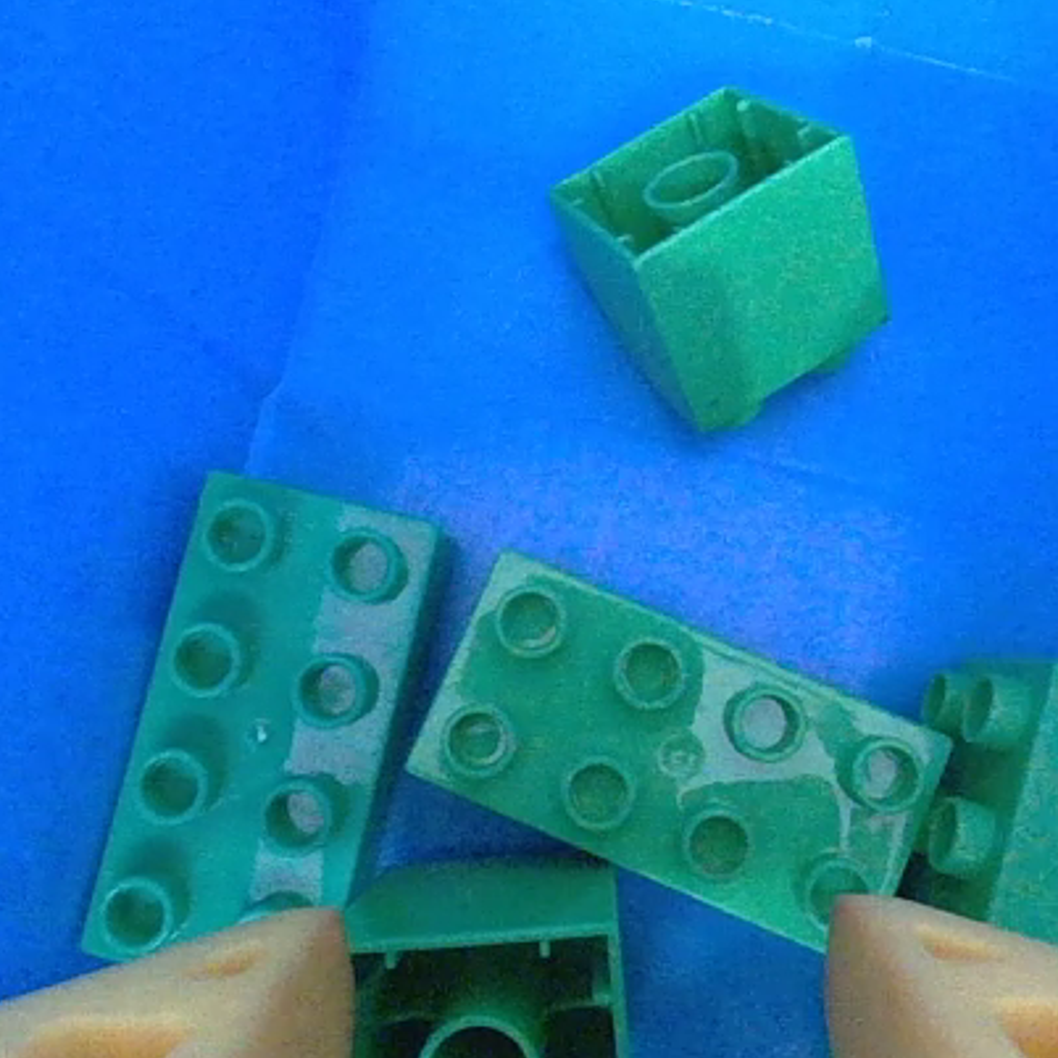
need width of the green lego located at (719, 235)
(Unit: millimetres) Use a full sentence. A gripper closing on the green lego located at (719, 235) needs an opening of about 37 millimetres.
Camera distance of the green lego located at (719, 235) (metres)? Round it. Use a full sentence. The green lego located at (719, 235) is at a depth of 0.12 metres.
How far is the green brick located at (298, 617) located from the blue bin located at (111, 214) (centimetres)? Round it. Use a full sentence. From the green brick located at (298, 617) to the blue bin located at (111, 214) it is 5 centimetres.
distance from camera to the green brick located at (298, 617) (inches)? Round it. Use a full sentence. In this image, the depth of the green brick located at (298, 617) is roughly 5 inches.
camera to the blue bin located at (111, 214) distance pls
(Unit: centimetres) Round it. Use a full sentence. Along the camera's viewing axis, the blue bin located at (111, 214) is 10 centimetres out.
